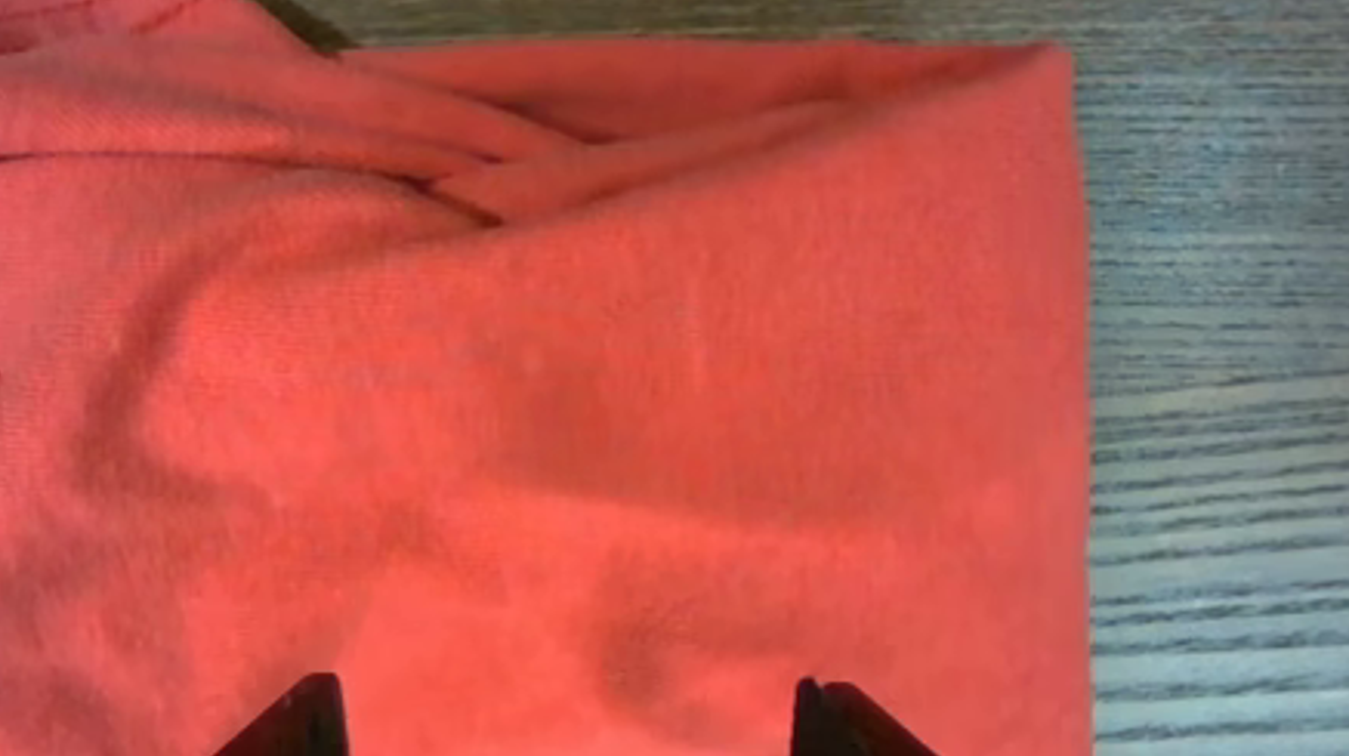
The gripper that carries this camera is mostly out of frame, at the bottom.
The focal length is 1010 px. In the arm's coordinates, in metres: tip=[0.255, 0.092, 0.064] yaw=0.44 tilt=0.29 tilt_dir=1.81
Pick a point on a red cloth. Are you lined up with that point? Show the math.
Red cloth: at (208, 362)
Going straight down, the gripper lands at: (574, 562)
Offset right in the picture ≈ -0.049 m
Offset up in the picture ≈ 0.027 m
Picture right, in the arm's axes = (cos(yaw), sin(yaw)) = (cos(0.44), sin(0.44)) = (0.905, 0.426)
Picture up, in the arm's axes = (-sin(yaw), cos(yaw)) = (-0.426, 0.905)
Move = offset right · picture right + offset up · picture up = -0.049 · (0.905, 0.426) + 0.027 · (-0.426, 0.905) = (-0.056, 0.004) m
Goal = tip + move = (0.255, 0.092) + (-0.056, 0.004) = (0.199, 0.096) m
Distance to move = √((-0.056)² + 0.004²) = 0.056 m
Lined up (within 0.02 m)? 0.056 ≥ 0.02, so no
